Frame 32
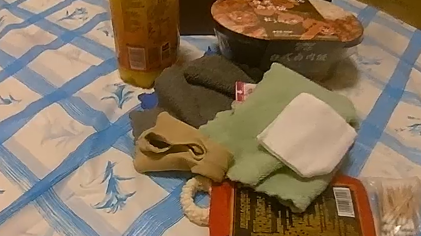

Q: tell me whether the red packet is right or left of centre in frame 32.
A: right
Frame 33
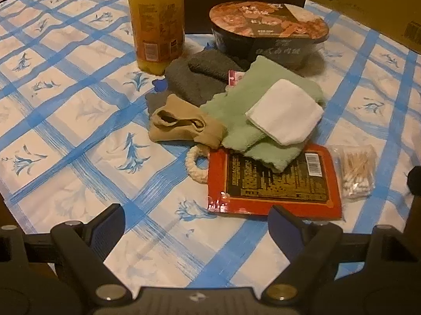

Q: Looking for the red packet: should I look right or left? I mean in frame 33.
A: right
